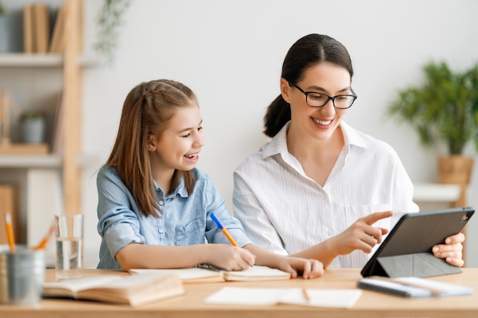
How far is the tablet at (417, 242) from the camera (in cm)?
228.3
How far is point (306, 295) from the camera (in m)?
2.102
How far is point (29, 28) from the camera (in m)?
4.180
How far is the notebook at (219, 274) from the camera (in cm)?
227.3
